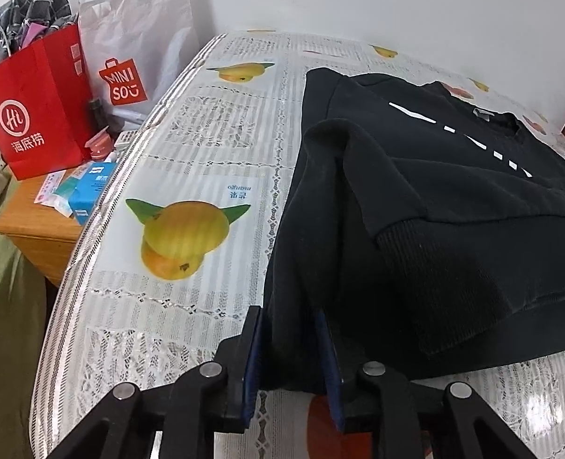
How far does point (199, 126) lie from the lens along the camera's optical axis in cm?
24.9

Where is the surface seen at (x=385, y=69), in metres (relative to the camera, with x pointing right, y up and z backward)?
(0.166, 0.264, -0.401)

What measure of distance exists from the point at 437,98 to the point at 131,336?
1.340 ft

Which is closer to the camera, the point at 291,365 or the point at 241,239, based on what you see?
the point at 291,365

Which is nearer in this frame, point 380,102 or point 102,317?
point 102,317

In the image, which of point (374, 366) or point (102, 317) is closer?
point (374, 366)

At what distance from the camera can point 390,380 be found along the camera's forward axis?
0.219 feet

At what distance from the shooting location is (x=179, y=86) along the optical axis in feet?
0.995

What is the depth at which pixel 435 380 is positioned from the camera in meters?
0.122

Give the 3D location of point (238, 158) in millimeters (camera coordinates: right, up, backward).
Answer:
(-35, 57, -225)

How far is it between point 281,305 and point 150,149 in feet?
0.628

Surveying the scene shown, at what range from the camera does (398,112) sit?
0.268m

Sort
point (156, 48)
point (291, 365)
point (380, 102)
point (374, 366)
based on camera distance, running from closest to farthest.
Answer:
point (374, 366) < point (291, 365) < point (380, 102) < point (156, 48)

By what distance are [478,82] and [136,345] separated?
763 mm

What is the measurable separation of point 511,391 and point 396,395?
145 millimetres

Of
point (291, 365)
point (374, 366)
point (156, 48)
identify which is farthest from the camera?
point (156, 48)

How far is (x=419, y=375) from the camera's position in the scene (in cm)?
11.9

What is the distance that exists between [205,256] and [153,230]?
1.64 inches

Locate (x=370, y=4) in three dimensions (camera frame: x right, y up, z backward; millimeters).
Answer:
(165, 442, -416)

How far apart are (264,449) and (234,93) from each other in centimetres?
31.4

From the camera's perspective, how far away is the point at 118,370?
0.391ft

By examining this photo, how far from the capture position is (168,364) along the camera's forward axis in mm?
125

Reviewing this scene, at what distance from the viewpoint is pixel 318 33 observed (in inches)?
18.88
